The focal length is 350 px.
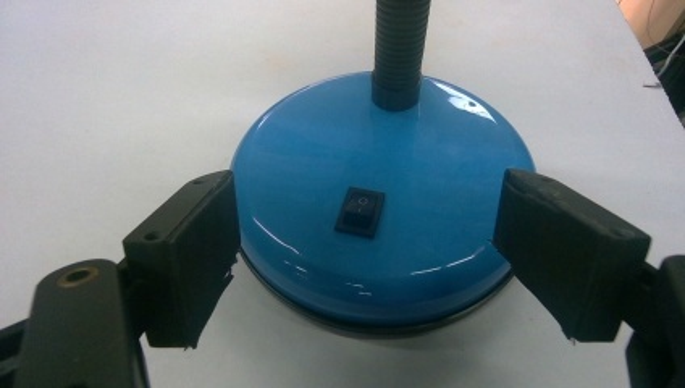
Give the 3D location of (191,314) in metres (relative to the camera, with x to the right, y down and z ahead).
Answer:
(-0.032, 0.026, 0.074)

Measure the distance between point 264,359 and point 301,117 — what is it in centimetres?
11.0

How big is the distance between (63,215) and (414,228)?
0.172 m

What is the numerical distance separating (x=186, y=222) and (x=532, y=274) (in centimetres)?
8.3

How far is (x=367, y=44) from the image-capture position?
10.37 inches

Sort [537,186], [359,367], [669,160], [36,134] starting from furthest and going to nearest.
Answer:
[36,134] > [669,160] > [359,367] > [537,186]

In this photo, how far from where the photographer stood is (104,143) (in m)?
0.207

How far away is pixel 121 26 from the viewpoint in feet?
0.976

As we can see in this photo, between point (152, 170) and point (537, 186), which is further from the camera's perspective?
point (152, 170)

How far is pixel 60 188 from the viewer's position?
0.612 feet

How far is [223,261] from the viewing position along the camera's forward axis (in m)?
0.090

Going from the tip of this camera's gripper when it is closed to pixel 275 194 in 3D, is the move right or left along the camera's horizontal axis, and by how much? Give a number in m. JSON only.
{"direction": "left", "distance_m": 0.036}

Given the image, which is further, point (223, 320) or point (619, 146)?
point (619, 146)

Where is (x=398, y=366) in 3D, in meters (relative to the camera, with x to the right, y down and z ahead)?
(0.021, 0.063, 0.128)

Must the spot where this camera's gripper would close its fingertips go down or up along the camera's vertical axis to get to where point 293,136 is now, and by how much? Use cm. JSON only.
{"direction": "up", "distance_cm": 3.4}

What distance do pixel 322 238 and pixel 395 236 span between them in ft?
0.089

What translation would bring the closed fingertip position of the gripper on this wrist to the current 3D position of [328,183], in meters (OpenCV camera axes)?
(-0.014, -0.011, 0.035)

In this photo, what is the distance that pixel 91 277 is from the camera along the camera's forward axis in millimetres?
64

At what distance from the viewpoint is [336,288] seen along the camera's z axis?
125 millimetres

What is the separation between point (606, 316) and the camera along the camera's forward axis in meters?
0.073

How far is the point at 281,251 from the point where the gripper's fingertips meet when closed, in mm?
40

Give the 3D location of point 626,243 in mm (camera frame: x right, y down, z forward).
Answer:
(55, 10, 67)

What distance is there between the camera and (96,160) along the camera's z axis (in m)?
0.198

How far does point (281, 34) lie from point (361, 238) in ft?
0.693

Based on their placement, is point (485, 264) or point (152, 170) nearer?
point (485, 264)

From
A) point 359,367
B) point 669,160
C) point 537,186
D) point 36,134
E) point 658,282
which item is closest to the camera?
point 658,282

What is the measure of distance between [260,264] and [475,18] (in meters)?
0.260
